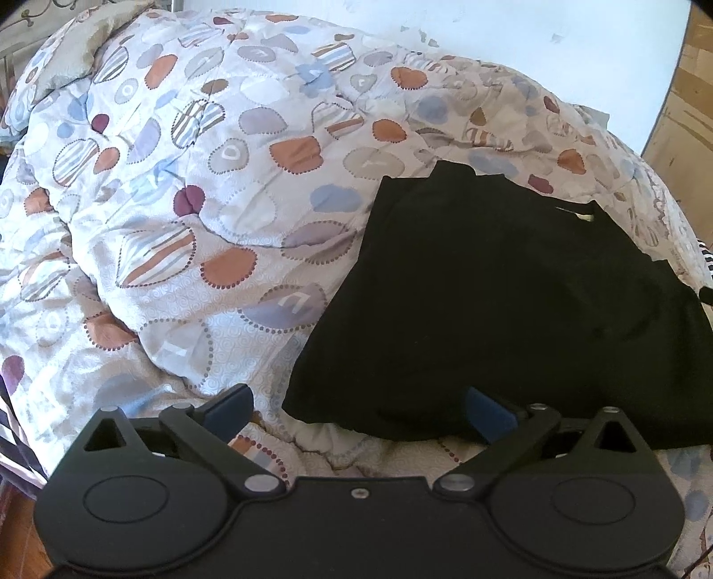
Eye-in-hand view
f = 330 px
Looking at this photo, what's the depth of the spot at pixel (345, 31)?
0.476 meters or so.
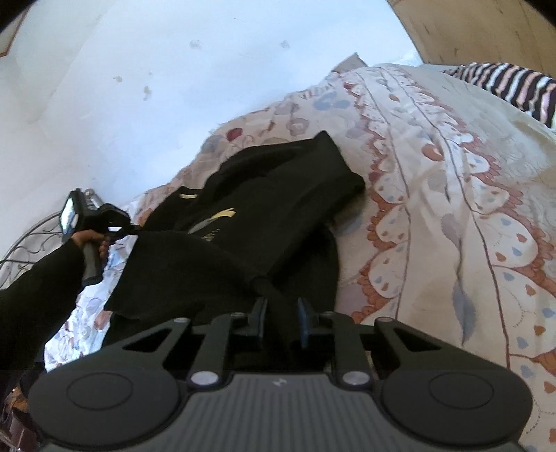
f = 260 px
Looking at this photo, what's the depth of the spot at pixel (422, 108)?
0.284 meters or so.
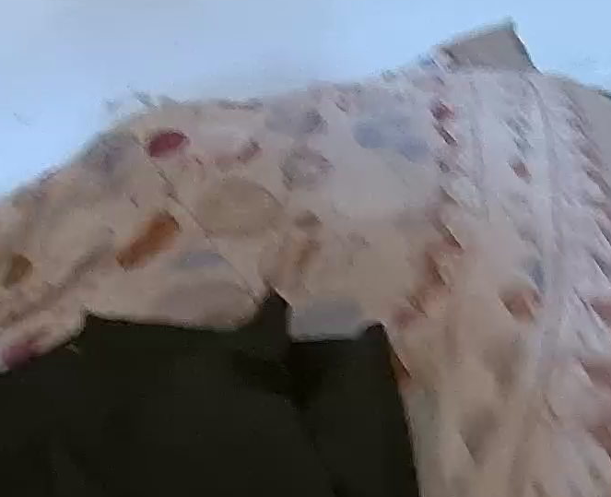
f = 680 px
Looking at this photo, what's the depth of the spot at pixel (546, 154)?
0.524 meters or so.
